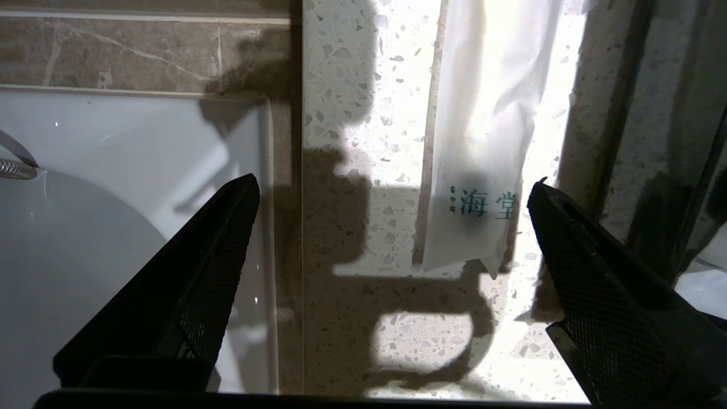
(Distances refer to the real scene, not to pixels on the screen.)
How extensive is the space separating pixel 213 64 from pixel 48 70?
6.94 inches

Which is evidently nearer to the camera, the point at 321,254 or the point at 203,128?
the point at 321,254

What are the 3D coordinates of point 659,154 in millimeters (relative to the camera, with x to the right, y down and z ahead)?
(113, -20, 139)

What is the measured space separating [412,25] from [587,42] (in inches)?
2.49

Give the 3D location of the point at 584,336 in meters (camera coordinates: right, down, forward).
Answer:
(0.053, 0.031, 0.087)

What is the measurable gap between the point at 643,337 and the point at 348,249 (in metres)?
0.103

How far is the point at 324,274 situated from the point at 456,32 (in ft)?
0.351

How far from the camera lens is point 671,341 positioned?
0.067 meters

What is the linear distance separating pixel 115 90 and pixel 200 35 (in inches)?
4.25

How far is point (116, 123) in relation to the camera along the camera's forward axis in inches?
14.39

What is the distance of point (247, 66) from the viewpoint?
14.72 inches

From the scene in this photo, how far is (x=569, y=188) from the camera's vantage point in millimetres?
145

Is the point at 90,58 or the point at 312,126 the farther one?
the point at 90,58

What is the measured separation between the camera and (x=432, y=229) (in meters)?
0.150

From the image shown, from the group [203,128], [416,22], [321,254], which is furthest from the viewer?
[203,128]

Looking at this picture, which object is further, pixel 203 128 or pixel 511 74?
pixel 203 128

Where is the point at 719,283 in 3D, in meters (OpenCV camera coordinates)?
(0.135, 0.029, 0.138)

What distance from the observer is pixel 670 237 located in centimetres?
14.3

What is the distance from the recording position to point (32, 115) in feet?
1.204

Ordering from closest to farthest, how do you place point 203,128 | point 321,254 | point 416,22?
point 416,22 < point 321,254 < point 203,128

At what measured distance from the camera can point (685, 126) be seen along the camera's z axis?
0.446 feet

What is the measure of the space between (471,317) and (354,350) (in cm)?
5.4

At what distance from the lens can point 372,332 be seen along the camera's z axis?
0.534 feet
